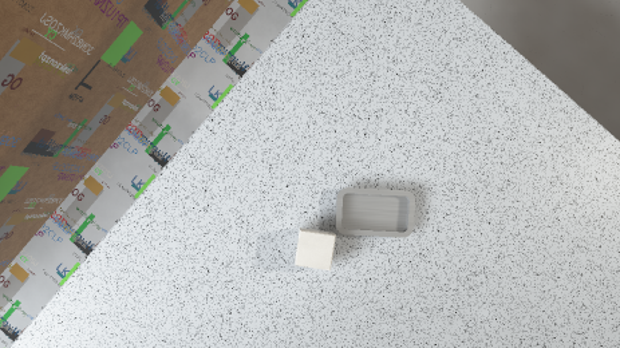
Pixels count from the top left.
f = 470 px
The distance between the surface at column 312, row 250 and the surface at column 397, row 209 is 4.2 inches.
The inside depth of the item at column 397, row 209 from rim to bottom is 0.4 inches.
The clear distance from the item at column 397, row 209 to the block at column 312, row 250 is 0.2 inches.
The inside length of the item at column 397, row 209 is 2.8 inches.
